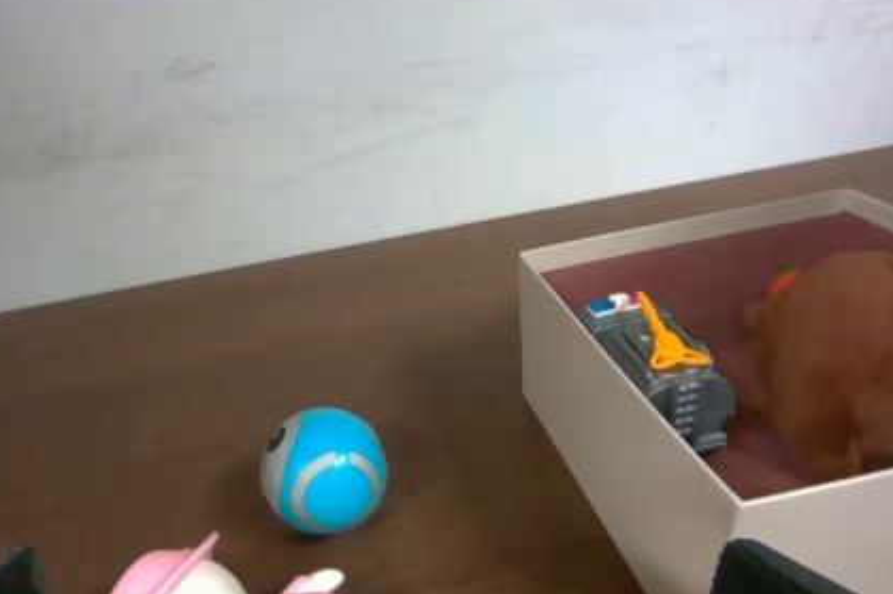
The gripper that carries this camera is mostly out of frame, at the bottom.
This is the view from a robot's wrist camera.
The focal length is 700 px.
How far in front of the end effector tip, along its axis, is the brown plush at (877, 348)? Tell me briefly.
About 19.5 cm.
How far should the hand move laterally to line up with the blue ball? Tell me briefly.
Maybe 2.7 cm to the left.
Say whether the arm needs to shift left or right to align with the brown plush at (877, 348). Tell me briefly.
I'd say right.
Along the gripper's pointing direction, how far is the fingertip plane from the blue ball? Tell me briefly.
Close to 17.5 cm.
